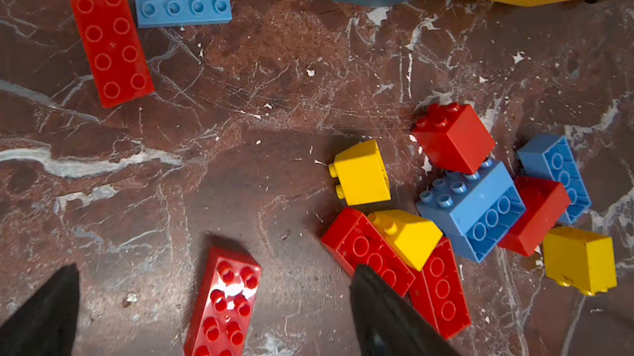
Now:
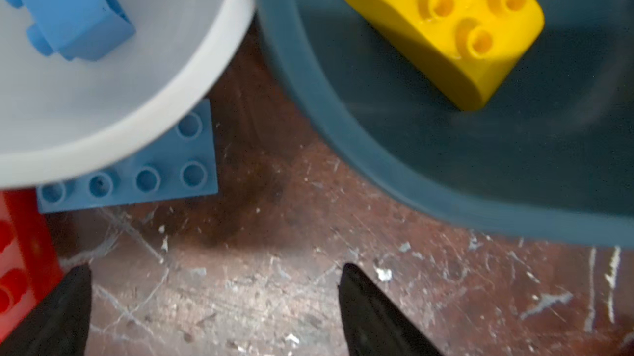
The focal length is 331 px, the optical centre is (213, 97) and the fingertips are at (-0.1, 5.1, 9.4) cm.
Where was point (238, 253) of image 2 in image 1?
[239, 59]
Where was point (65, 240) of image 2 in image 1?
[145, 49]
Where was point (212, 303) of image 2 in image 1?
[225, 87]
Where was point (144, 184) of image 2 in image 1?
[196, 9]
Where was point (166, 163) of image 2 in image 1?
out of view
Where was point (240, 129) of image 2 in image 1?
out of view
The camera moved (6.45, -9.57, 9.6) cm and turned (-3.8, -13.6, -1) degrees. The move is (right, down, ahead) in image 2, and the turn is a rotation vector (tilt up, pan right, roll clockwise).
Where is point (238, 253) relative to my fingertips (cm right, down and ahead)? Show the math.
In image 1: (239, 59)
Lens distortion: small
Corrected for the turn = (239, 59) rotated by (3.8, 13.6, 1) degrees = (323, 35)
Parallax in y = 35 - 253 = -218 px
Pixels from centre = 35 - 97 = -62 px
Depth = (focal length * move down - pixels from centre * move ahead) / parallax = (331 * (-9.57) - (-62) * 9.6) / (-218) = (-3167.67 - (-595.2)) / (-218) = -2572.47 / (-218) = 11.8 cm
Right of the camera: about 0.9 cm
Down from the camera: about 5.2 cm
Offset = (right, down, depth) - fingertips = (0.9, 5.2, 11.8) - (-0.1, 5.1, 9.4) = (1.0, 0.1, 2.4) cm
Between the fingers? no
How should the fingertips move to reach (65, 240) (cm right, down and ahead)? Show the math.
In image 1: (145, 49)
Lens distortion: small
Corrected for the turn = (145, 49) rotated by (3.8, 13.6, 1) degrees = (225, 27)
Parallax in y = 27 - 240 = -213 px
Pixels from centre = 27 - 97 = -70 px
Depth = (focal length * move down - pixels from centre * move ahead) / parallax = (331 * (-9.57) - (-70) * 9.6) / (-213) = (-3167.67 - (-672)) / (-213) = -2495.67 / (-213) = 11.7 cm
Right of the camera: about -5.3 cm
Down from the camera: about 4.7 cm
Offset = (right, down, depth) - fingertips = (-5.3, 4.7, 11.7) - (-0.1, 5.1, 9.4) = (-5.2, -0.4, 2.3) cm
Between the fingers? no
